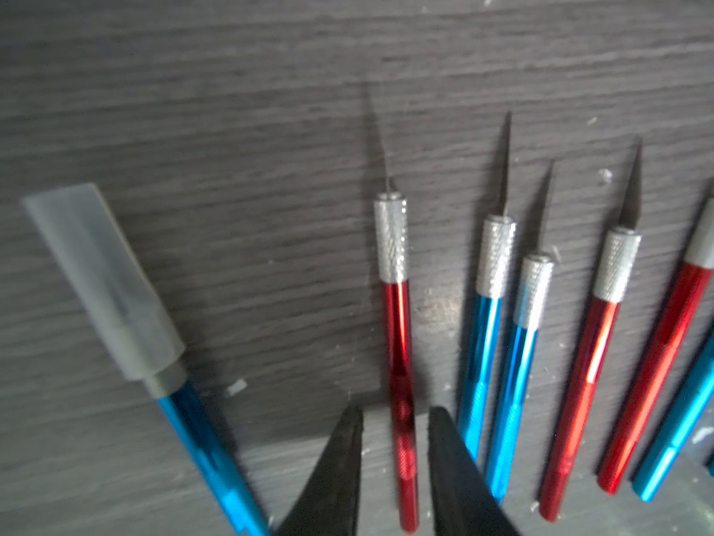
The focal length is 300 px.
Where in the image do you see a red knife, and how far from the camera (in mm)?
(400, 371), 85 mm

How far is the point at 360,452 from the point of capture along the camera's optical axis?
95 millimetres

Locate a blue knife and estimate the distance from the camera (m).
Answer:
[206,445], 0.089 m

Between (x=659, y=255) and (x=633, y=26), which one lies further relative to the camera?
(x=659, y=255)

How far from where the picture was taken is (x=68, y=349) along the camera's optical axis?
3.28 inches

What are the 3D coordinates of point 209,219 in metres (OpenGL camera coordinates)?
(-0.034, 0.011, -0.074)

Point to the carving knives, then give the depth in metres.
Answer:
(597,353), 0.089 metres

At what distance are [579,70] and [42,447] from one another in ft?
0.55

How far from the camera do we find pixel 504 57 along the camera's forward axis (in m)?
0.07

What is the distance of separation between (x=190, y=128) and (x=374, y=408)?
86 millimetres

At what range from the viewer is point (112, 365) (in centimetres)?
8.6

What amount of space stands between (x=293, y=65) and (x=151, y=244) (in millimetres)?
50

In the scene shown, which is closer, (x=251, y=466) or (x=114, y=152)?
(x=114, y=152)

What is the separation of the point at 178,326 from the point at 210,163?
0.04 meters

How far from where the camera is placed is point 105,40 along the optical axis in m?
0.06

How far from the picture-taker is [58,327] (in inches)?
3.20

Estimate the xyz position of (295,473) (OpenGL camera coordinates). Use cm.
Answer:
(-1.9, -6.3, -10.4)

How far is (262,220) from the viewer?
7.4 cm

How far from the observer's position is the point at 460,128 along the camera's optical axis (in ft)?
0.23
